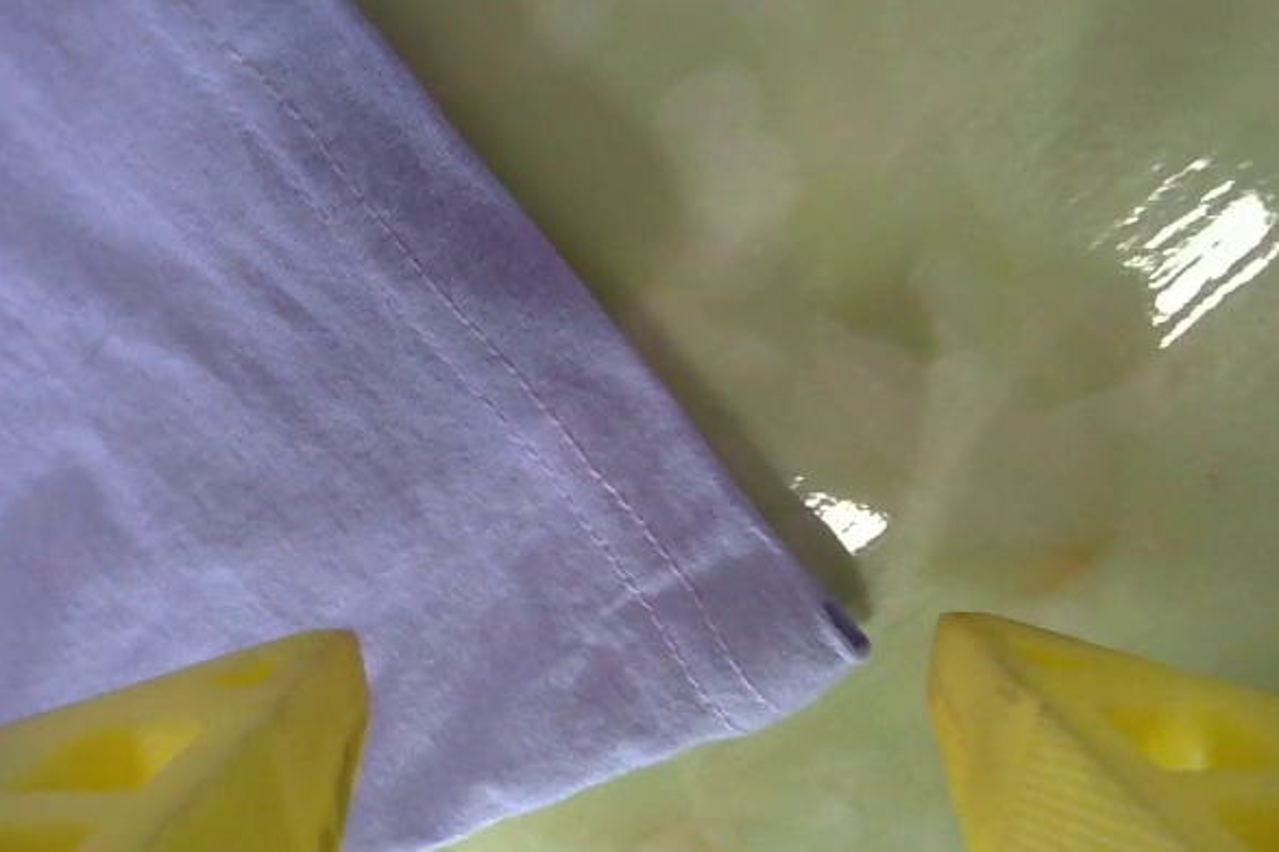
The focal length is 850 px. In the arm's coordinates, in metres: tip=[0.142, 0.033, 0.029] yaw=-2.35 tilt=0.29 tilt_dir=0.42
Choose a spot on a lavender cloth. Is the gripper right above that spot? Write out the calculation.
Lavender cloth: at (269, 382)
Spot straight below the gripper: (687, 560)
Offset right in the picture ≈ -0.059 m
Offset up in the picture ≈ 0.022 m
Picture right, in the arm's axes = (cos(yaw), sin(yaw)) = (cos(-2.35), sin(-2.35)) = (-0.703, -0.711)
Picture up, in the arm's axes = (-sin(yaw), cos(yaw)) = (0.711, -0.703)
Move = offset right × picture right + offset up × picture up = -0.059 × (-0.703, -0.711) + 0.022 × (0.711, -0.703) = (0.057, 0.026) m
Goal = tip + move = (0.142, 0.033) + (0.057, 0.026) = (0.199, 0.059) m
Distance to move = √(0.057² + 0.026²) = 0.063 m
Lined up (within 0.02 m)? 0.063 ≥ 0.02, so no
